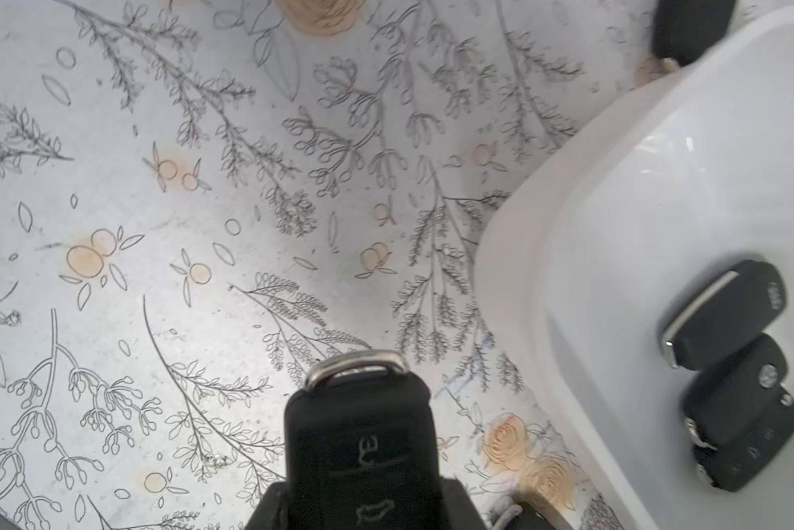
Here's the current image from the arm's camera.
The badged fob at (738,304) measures 3.7cm across.
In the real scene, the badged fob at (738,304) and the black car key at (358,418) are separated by 23.4cm, point to point.
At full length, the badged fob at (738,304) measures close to 7.1cm.
